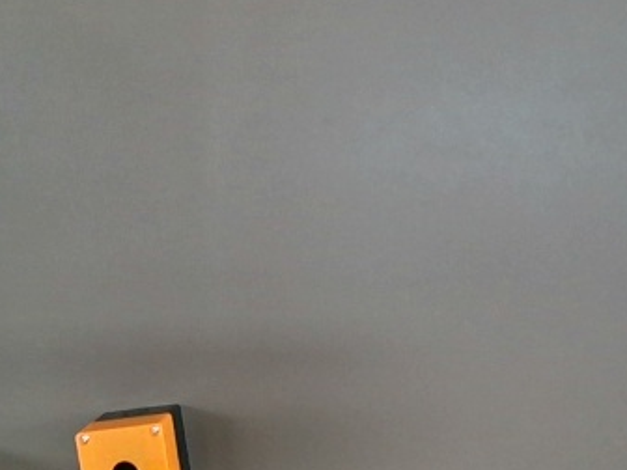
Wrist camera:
Find the real distance, not the image one, between point (474, 86) and point (514, 308). Measure in inches.
7.8 inches.

Find the real distance, not the image one, between point (618, 19) and point (515, 4). Measure in inches.
3.5 inches.

Find the real distance, not the image one, between point (471, 120) and point (346, 221). Measure in inches.
5.5 inches.

Could you estimate how far point (515, 4) is from the camera, in inches?
24.3 inches.

